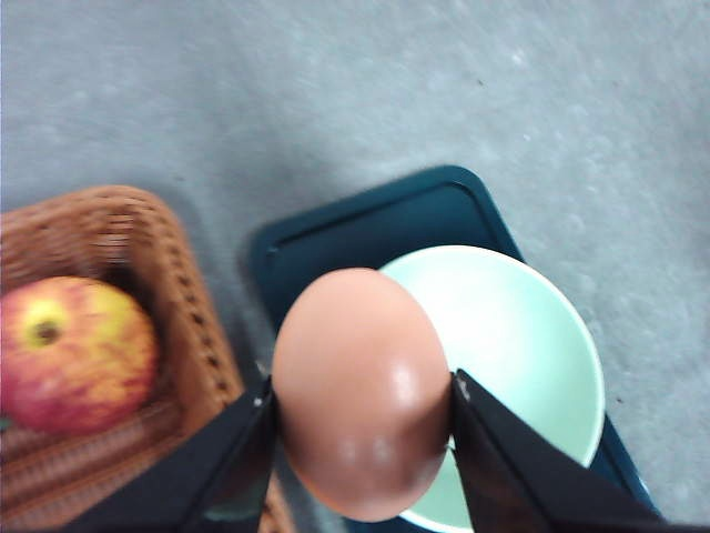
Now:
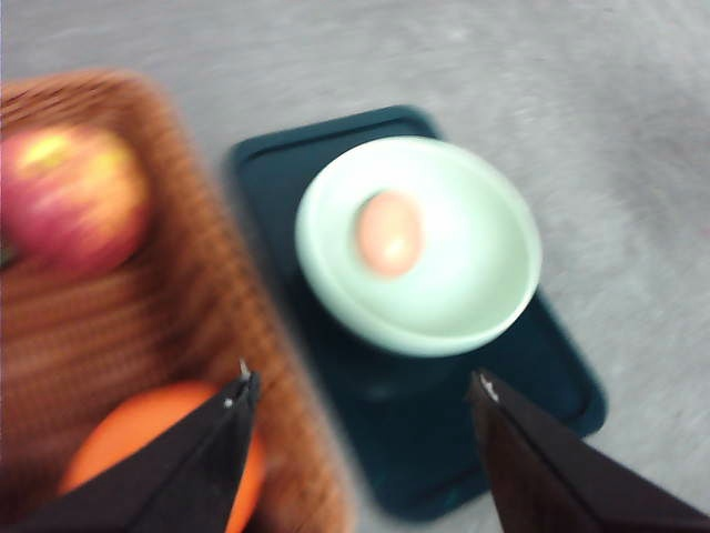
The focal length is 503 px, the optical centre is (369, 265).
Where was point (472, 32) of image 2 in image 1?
[533, 52]
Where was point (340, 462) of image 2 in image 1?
out of view
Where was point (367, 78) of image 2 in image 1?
[407, 128]
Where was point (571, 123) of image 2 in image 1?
[650, 170]
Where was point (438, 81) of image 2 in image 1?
[491, 125]
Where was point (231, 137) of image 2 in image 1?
[251, 220]
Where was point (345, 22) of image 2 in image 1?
[383, 53]
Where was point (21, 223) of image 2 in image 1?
[24, 408]
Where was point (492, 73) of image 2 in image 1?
[556, 108]
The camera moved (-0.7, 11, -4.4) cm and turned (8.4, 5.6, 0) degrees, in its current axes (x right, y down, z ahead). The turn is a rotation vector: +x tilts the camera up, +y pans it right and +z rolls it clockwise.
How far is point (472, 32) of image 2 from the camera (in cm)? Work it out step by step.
Same point in image 1: (533, 52)
Lens distortion: small
Without the rotation = (533, 52) rotated by (-8.4, -5.6, 0) degrees = (474, 139)
Shift in y = 139 − 32 = 107 px
Pixels from centre = 139 − 265 = -126 px
Depth = (focal length × move down − pixels from centre × move ahead) ÷ shift = (503 × 11 − (-126) × (-4.4)) ÷ 107 = (5533 − 554.4) ÷ 107 = 4978.6 ÷ 107 = 46.5 cm
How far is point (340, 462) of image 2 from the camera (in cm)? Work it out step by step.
Same point in image 1: out of view, so can't triangulate
Depth ≈ 28.0 cm
